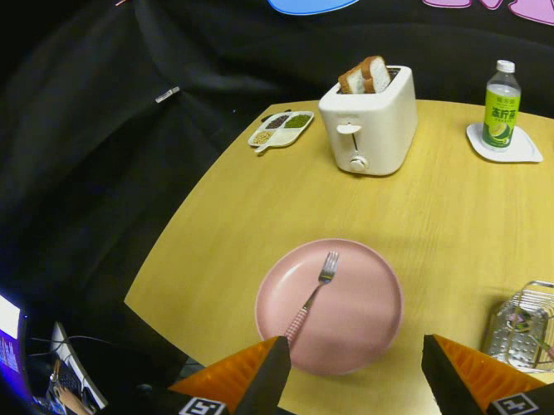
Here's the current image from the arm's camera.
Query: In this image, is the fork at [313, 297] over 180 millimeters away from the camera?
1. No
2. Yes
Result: 2.
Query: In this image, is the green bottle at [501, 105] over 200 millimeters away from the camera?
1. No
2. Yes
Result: 2.
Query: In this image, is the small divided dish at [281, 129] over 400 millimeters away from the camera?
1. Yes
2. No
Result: 1.
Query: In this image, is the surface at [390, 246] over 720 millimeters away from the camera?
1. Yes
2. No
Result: 2.
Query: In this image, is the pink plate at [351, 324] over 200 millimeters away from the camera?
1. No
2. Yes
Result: 2.
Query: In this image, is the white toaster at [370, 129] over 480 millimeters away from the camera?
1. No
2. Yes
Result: 1.
